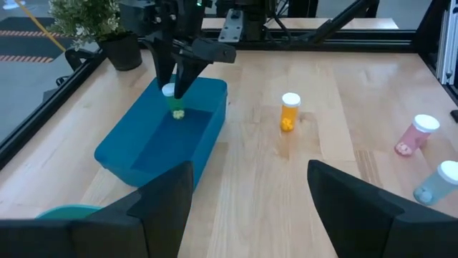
1. Pick the pink bottle located at (425, 125) as your reference: is the yellow medicine bottle located at (290, 99) to the left or to the right in the frame?
(a) left
(b) right
(a)
2. Keeping the blue bin located at (152, 142) where it is, which way must the pink bottle located at (425, 125) be moved to reach it, right or left?
(a) right
(b) left
(b)
3. Down or up in the picture: which way must the blue bin located at (152, 142) go to end up at the yellow medicine bottle located at (290, 99)?
(a) up
(b) down
(a)
4. Is the measured width of the pink bottle located at (425, 125) below 0.011 m?
(a) Yes
(b) No
(b)
